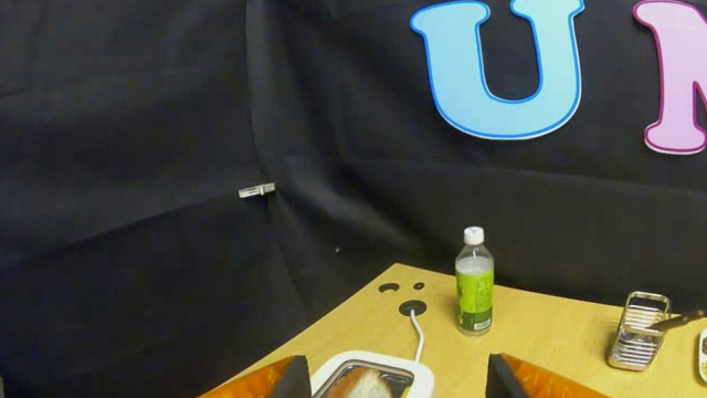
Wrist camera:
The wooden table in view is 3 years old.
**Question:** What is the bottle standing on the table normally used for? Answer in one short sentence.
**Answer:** It is normally used to hold a drink.

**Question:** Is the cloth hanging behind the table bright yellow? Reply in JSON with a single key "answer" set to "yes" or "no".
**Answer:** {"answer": "no"}

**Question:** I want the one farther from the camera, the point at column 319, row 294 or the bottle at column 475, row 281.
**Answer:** point at column 319, row 294

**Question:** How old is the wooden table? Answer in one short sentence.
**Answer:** The wooden table is 3 years old.

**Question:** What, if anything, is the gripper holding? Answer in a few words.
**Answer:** Nothing, as far as can be seen

